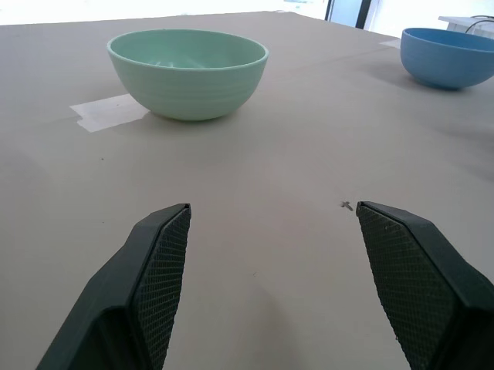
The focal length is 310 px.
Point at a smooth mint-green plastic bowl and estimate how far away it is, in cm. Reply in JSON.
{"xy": [208, 84], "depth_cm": 23.1}
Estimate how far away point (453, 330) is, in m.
0.06
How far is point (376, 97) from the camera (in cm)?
38.1
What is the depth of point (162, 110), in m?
0.26
